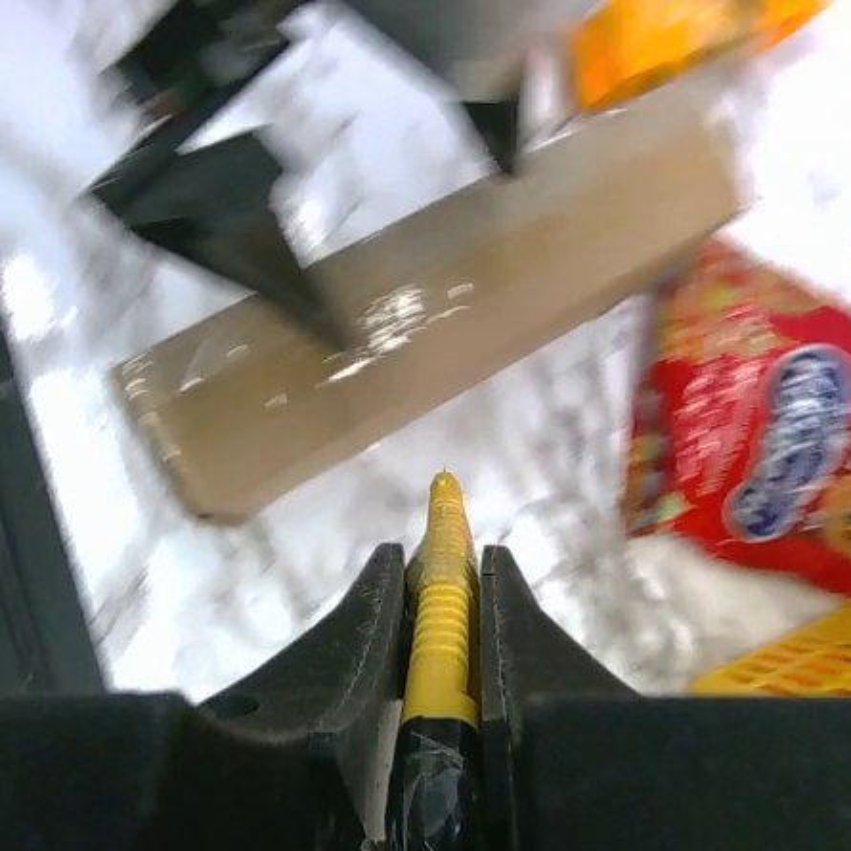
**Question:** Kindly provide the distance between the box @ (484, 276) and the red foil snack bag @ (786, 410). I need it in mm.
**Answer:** 268

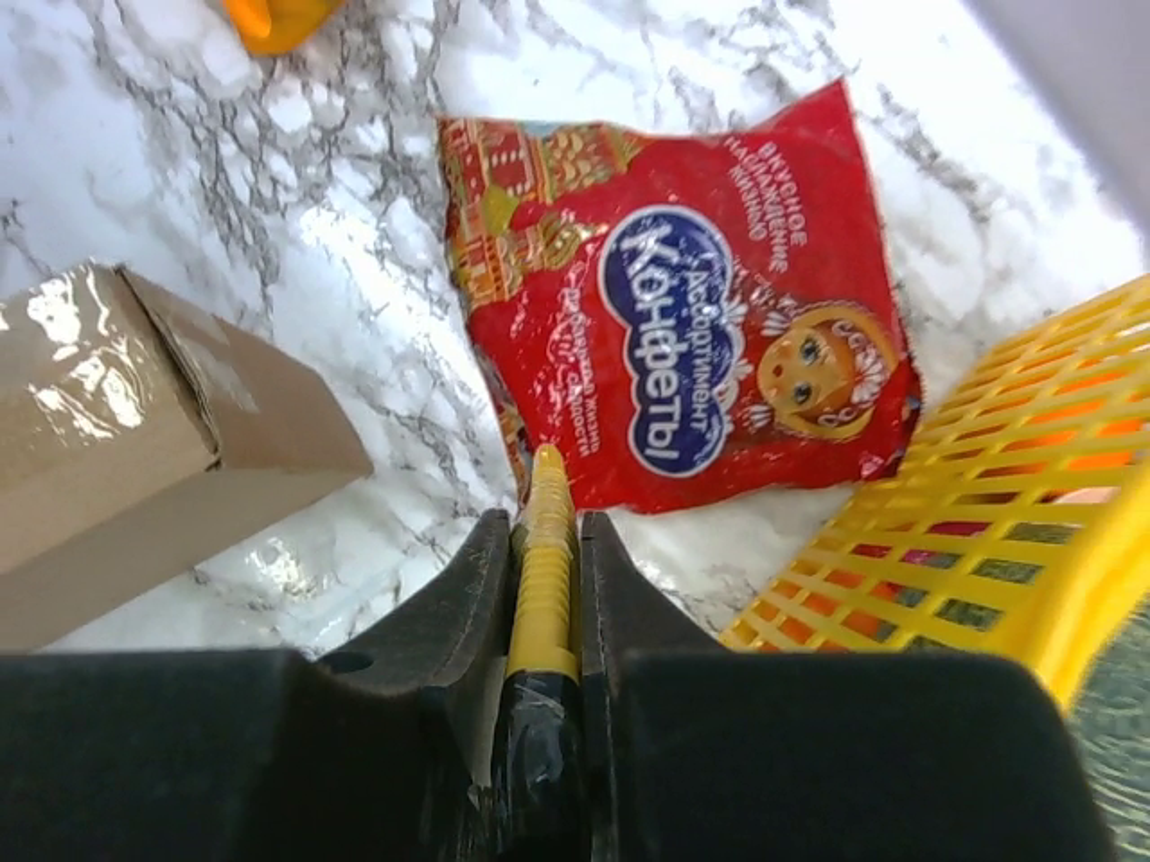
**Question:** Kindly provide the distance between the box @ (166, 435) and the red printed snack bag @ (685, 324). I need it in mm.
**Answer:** 221

